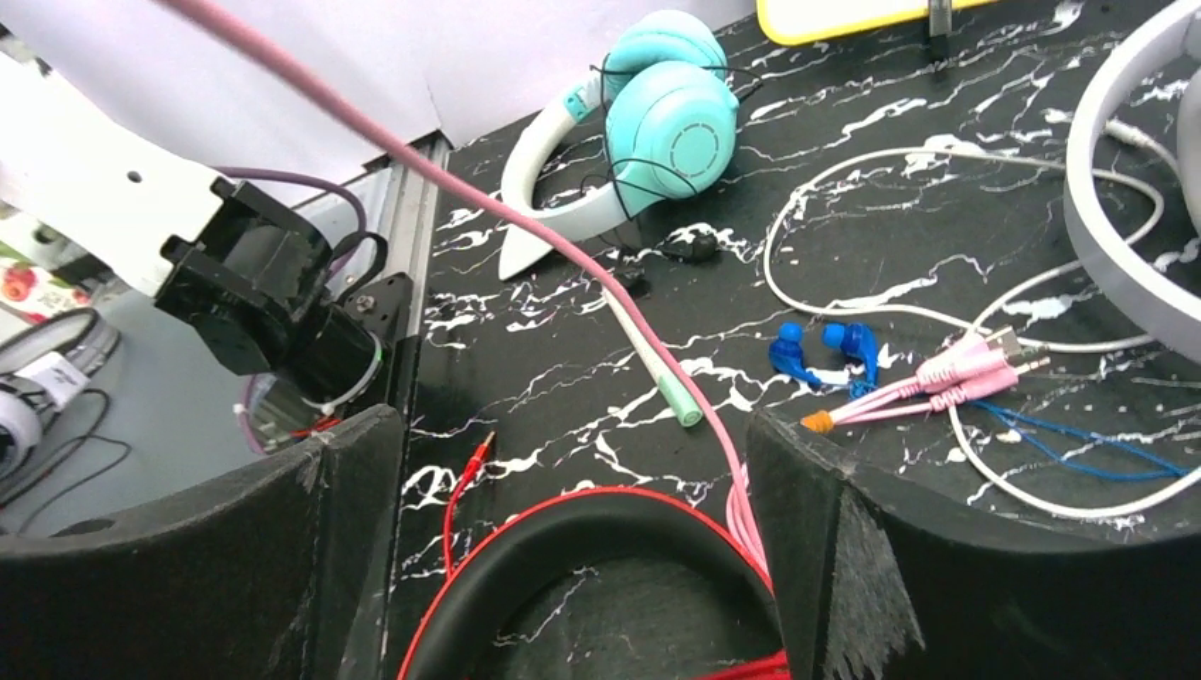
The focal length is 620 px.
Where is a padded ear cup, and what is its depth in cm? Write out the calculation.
Pixel: (673, 112)
Edges: (650, 190), (693, 66)
Size in pixels = sqrt((693 - 650)^2 + (190 - 66)^2) = 131 px
Physical size ≈ 8.0 cm
Distance from the camera = focal length * physical size / size in pixels = 620 * 8.0 / 131 = 37.9 cm
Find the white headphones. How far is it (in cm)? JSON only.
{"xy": [1153, 301], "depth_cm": 22.4}
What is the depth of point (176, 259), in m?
0.311
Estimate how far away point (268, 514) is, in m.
0.089
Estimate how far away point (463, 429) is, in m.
0.373
